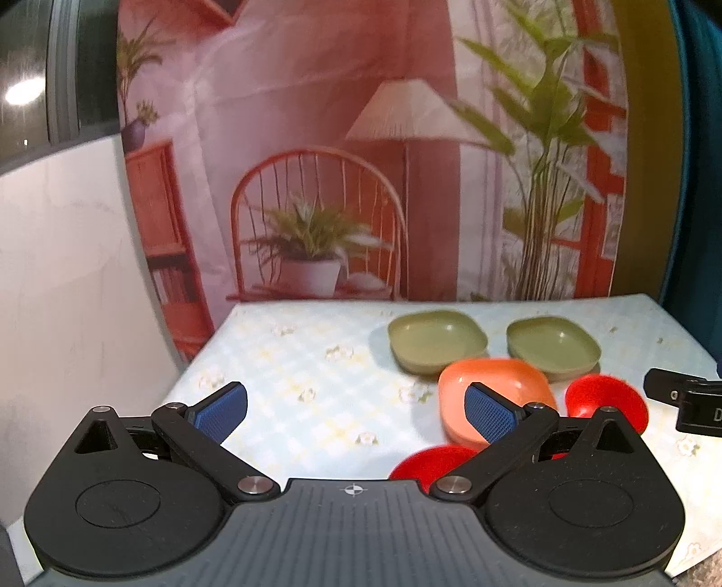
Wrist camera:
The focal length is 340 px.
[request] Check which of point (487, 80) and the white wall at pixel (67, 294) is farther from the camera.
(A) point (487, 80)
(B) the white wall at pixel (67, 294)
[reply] (B)
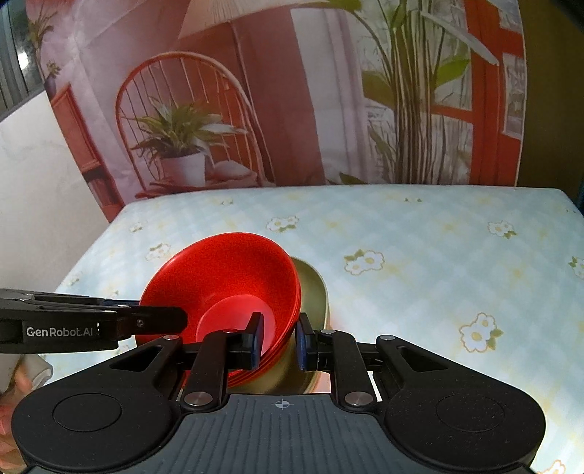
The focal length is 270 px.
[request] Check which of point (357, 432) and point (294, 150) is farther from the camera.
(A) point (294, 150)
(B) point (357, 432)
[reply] (A)
